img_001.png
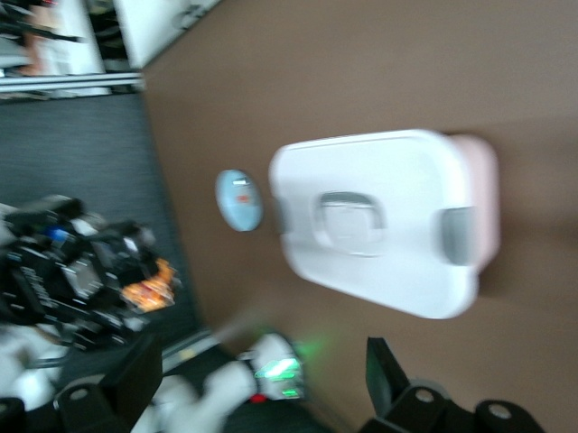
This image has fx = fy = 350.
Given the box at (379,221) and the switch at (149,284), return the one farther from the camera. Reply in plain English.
The box lies farther out.
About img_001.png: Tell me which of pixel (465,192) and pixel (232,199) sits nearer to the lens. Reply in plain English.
That would be pixel (465,192).
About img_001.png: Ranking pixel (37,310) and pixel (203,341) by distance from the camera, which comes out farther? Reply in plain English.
Pixel (203,341), I'd say.
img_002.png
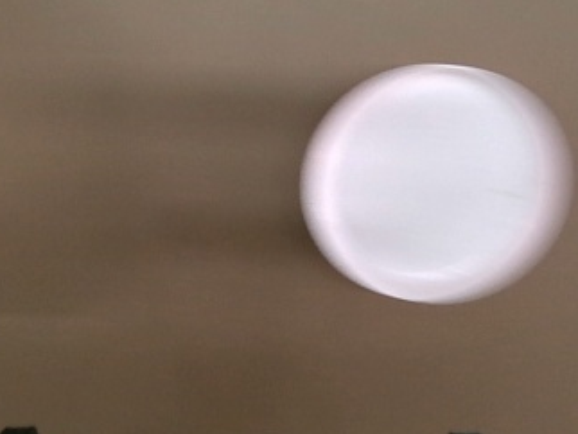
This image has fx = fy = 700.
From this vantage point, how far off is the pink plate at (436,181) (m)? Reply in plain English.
Close to 0.536 m.
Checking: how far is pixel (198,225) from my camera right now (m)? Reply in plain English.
Approximately 0.550 m.
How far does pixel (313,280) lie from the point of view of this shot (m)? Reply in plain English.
Estimated at 0.565 m.
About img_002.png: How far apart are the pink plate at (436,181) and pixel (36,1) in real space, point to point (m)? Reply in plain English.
Somewhere around 0.325 m.
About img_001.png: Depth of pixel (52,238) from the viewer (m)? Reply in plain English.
It's about 0.334 m away.
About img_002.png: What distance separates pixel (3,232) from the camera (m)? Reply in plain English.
0.551 m, roughly.
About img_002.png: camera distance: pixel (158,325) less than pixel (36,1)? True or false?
False.
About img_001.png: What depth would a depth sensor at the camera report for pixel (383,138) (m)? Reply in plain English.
The camera is 0.423 m from pixel (383,138).
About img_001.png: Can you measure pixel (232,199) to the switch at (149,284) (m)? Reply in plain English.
Approximately 0.721 m.
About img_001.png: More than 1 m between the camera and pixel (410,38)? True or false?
False.
